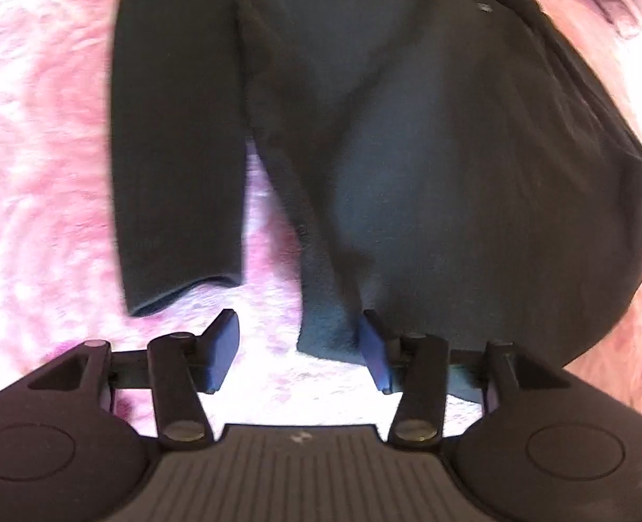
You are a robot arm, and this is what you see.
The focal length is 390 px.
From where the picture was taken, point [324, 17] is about 23cm away.
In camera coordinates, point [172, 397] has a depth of 7cm.
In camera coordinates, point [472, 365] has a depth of 9cm.
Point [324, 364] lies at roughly 19cm from the camera.
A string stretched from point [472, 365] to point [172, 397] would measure 7cm.
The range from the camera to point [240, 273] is 18cm.
